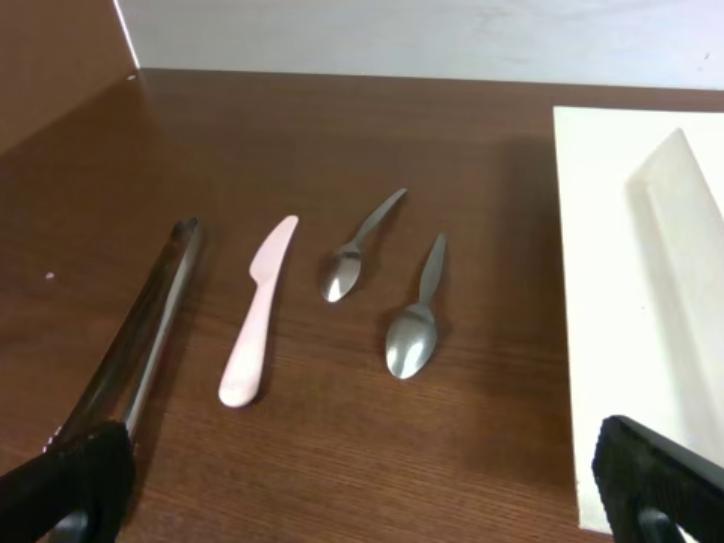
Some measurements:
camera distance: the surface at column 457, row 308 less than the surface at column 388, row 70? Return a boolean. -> true
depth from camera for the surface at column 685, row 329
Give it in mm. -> approx. 277 millimetres
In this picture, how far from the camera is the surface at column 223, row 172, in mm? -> approx. 455 millimetres
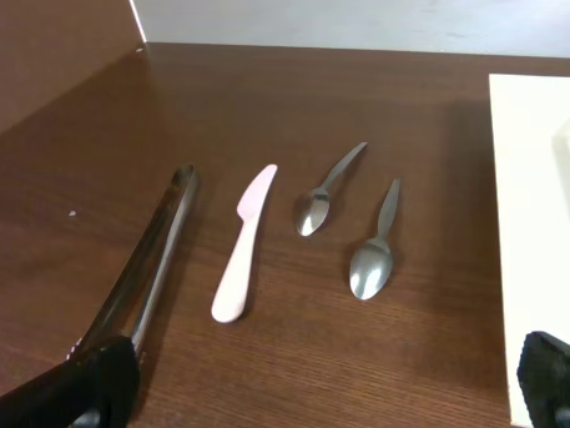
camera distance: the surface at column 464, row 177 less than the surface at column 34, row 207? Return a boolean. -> true
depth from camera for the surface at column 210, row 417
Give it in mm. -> approx. 227 millimetres
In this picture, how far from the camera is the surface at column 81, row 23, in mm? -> approx. 604 millimetres
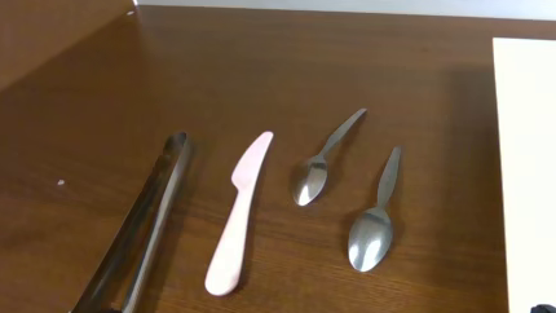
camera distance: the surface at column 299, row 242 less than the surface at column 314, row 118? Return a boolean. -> true
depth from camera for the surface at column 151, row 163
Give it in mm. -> approx. 388 millimetres
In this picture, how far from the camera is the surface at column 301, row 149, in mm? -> approx. 370 millimetres
